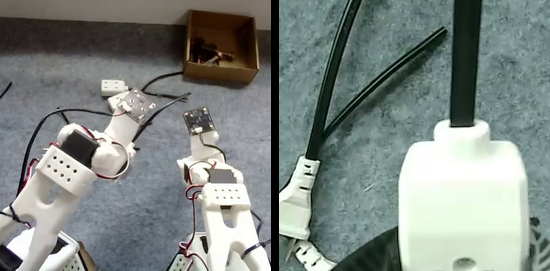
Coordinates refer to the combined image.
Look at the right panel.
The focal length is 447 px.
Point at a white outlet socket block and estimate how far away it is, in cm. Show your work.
Location: (463, 222)
Opposite edges: (398, 229), (529, 229)
Size in the image = 529 - 398 = 131 px
Real size ≈ 3.2 cm
Distance = focal length · real size / size in the image = 447 · 3.2 / 131 = 10.9 cm
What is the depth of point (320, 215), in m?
0.227
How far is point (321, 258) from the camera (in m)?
0.223
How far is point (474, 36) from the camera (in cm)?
10.6
